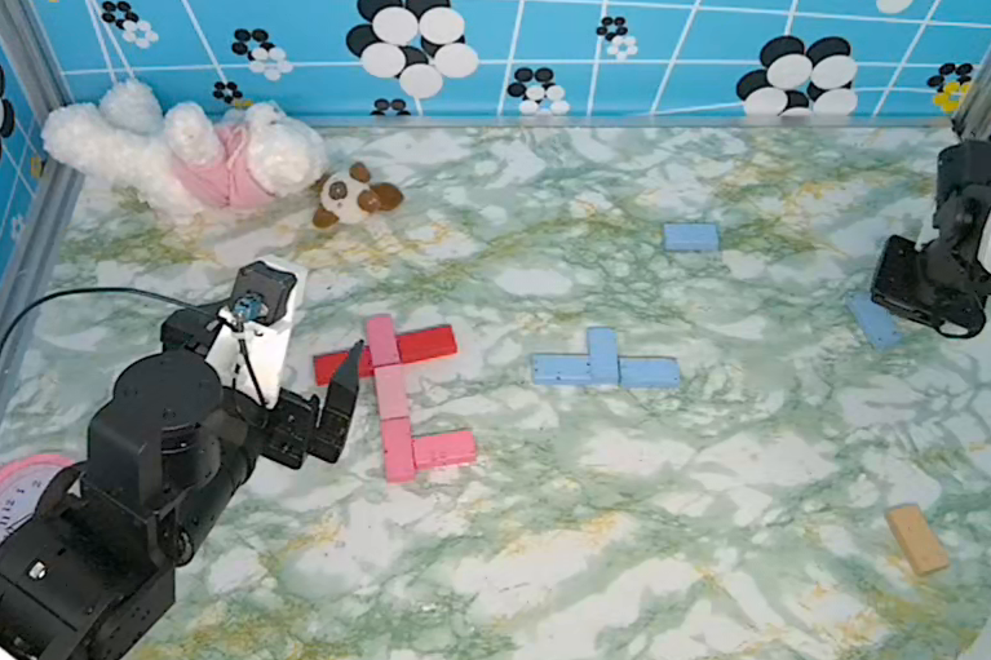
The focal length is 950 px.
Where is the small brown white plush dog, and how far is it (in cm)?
(355, 193), 111.1 cm
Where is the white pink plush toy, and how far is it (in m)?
(136, 155), 1.065 m
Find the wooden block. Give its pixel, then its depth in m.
(915, 532), 0.883 m
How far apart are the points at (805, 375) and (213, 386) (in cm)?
68.6
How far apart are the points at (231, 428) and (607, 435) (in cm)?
47.4
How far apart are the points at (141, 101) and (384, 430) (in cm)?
52.4
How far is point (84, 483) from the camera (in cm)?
51.7
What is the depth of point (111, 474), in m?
0.498
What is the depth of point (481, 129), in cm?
122.4
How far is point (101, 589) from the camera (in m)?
0.490
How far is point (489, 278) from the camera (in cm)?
107.6
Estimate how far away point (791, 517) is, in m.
0.902
